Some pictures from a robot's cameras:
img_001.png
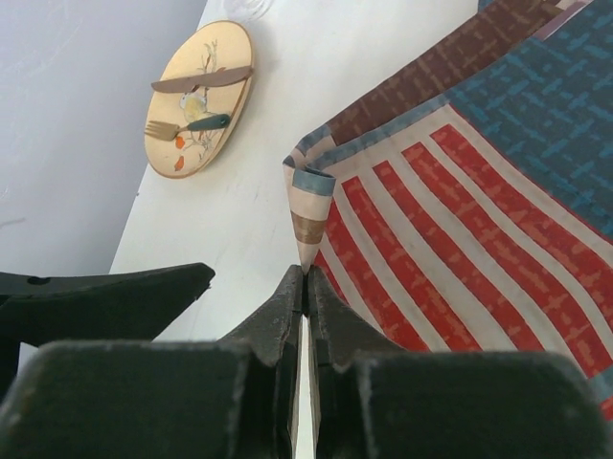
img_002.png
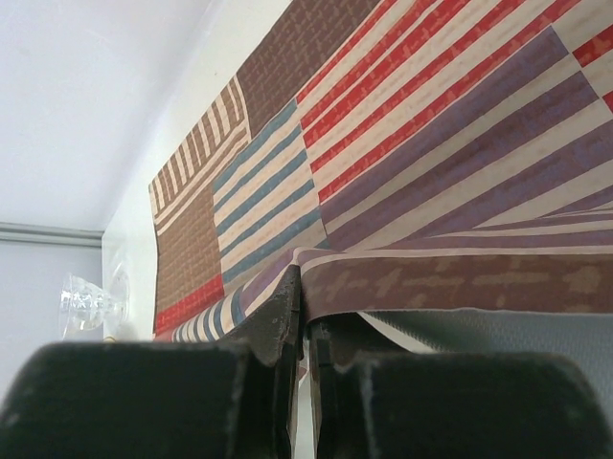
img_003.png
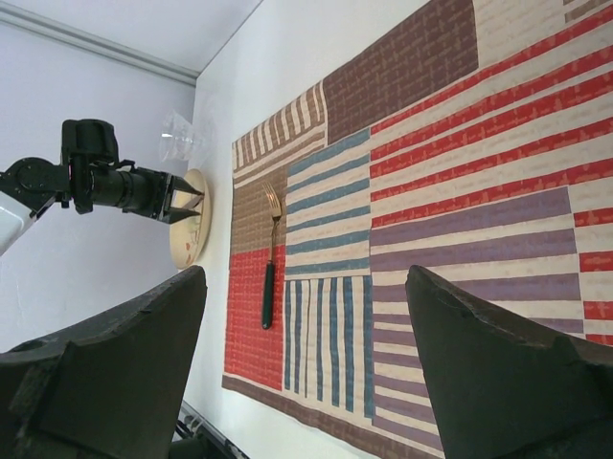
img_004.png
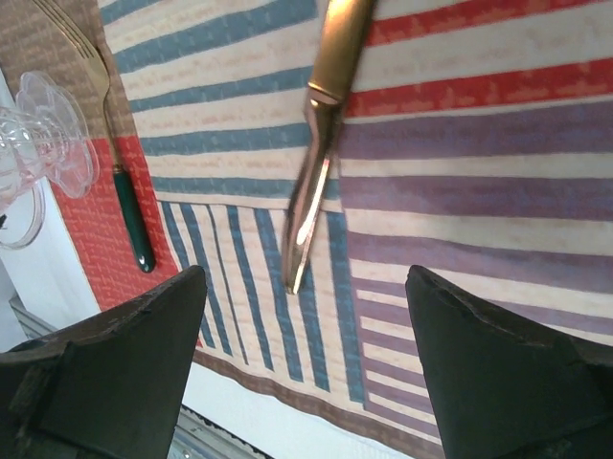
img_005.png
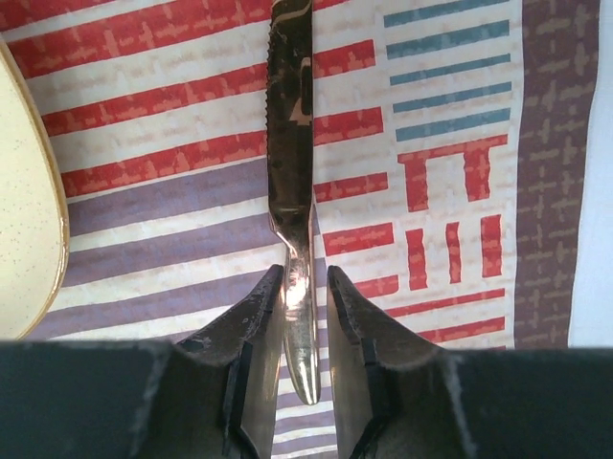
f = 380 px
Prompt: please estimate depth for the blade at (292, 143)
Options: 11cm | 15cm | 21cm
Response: 15cm

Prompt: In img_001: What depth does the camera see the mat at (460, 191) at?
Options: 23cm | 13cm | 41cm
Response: 23cm

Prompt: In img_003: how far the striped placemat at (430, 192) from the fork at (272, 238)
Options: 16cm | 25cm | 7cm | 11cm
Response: 25cm

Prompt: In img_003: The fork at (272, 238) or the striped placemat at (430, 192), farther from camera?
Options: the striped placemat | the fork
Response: the fork

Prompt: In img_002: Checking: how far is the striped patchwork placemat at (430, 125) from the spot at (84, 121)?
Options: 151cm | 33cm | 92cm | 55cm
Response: 55cm

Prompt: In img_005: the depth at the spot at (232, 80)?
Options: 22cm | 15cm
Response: 15cm

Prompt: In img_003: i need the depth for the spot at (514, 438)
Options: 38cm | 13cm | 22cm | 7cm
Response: 7cm

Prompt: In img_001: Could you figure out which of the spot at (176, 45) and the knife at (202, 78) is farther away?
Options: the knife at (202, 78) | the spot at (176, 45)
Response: the spot at (176, 45)

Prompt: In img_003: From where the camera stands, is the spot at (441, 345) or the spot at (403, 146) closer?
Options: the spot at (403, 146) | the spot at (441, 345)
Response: the spot at (441, 345)

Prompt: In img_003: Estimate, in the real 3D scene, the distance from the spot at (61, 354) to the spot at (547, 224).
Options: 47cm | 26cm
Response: 26cm

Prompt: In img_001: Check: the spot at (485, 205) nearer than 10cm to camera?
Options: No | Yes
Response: No

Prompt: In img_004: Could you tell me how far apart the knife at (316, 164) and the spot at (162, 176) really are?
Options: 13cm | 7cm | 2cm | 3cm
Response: 13cm

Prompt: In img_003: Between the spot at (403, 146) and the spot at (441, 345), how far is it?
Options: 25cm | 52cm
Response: 25cm

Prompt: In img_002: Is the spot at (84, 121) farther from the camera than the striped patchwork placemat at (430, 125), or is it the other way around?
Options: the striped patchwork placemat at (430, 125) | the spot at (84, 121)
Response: the spot at (84, 121)

